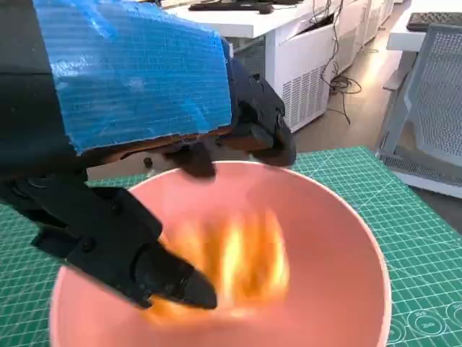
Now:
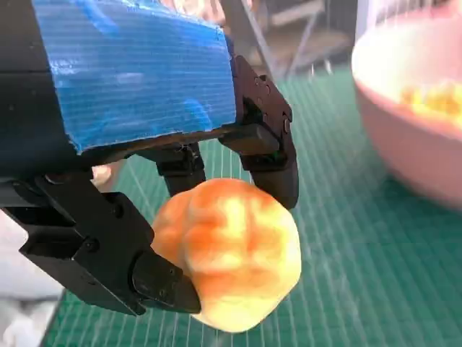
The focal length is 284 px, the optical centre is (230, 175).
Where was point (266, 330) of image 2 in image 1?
out of view
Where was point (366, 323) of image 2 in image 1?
out of view
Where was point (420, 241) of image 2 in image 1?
out of view
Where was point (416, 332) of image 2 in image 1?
out of view
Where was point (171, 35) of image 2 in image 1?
moved
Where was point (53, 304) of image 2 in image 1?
out of view
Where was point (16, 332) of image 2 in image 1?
out of view
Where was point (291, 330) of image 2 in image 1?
out of view
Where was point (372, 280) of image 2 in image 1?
out of view
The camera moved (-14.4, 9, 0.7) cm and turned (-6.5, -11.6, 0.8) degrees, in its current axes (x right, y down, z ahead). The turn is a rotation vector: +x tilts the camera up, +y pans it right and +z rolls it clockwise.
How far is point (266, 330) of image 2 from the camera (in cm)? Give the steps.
Same point in image 1: out of view, so can't triangulate
Depth by eye ≈ 18.2 cm
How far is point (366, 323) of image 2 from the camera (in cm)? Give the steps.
Same point in image 1: out of view, so can't triangulate
Depth by eye ≈ 17.4 cm
